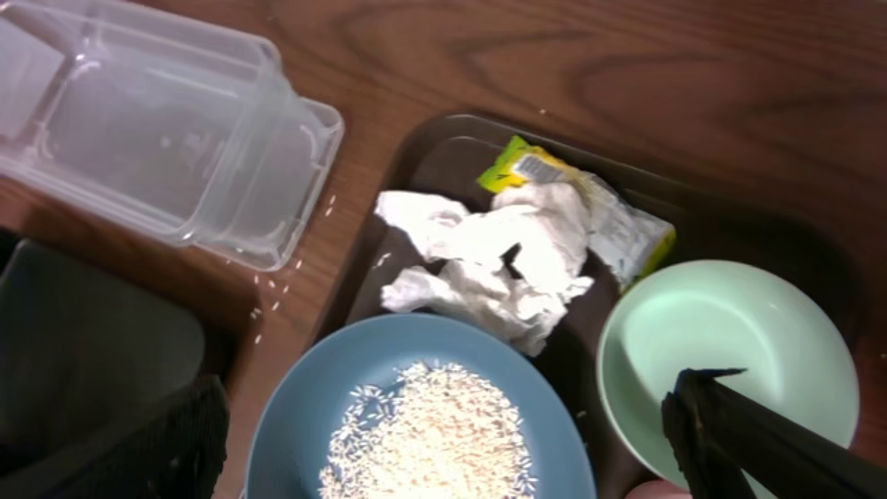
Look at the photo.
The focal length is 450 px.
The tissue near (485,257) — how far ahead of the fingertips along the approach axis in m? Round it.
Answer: about 0.18 metres
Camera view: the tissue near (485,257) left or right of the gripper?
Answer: right
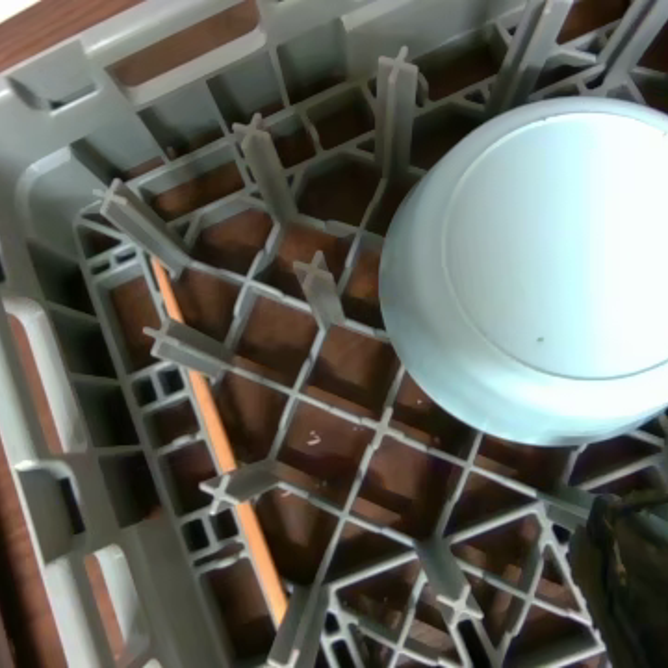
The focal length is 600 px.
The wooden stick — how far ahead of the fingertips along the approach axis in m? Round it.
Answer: about 0.14 metres
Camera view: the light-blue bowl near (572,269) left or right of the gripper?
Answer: right
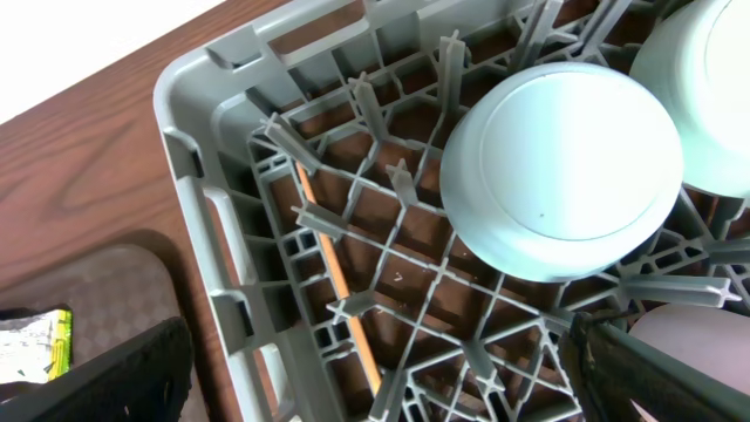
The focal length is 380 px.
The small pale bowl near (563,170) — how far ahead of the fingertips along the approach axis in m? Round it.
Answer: about 0.10 metres
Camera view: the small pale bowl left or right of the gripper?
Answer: right
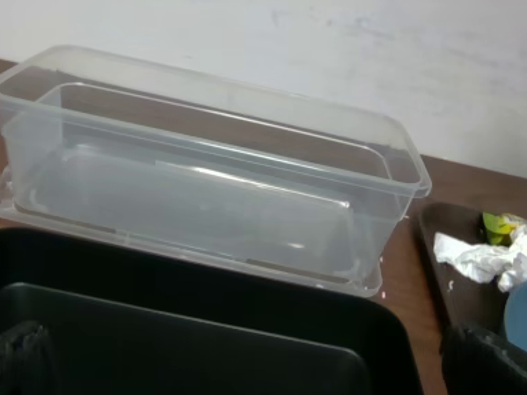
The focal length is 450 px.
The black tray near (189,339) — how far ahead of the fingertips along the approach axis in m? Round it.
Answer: about 0.14 metres
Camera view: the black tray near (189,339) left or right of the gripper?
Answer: left
